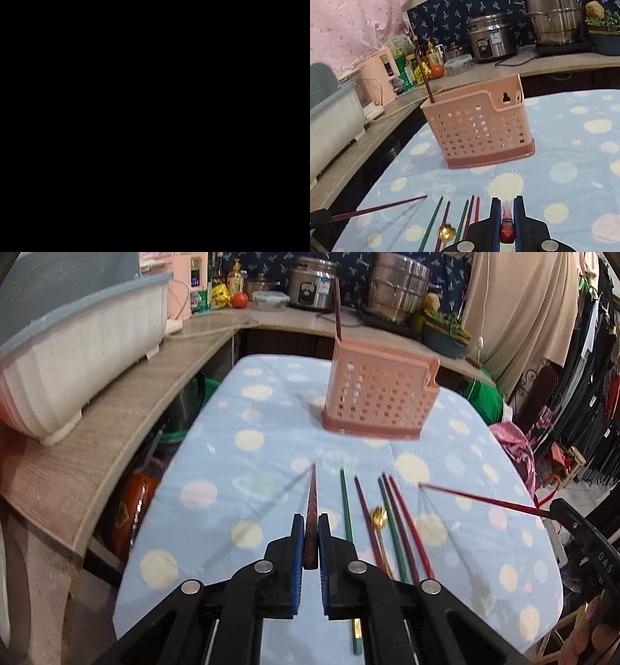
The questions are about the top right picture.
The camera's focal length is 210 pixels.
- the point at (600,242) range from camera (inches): 7.5
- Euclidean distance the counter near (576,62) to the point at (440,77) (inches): 28.4
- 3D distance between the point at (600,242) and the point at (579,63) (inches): 28.7
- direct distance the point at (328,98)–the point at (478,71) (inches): 28.0
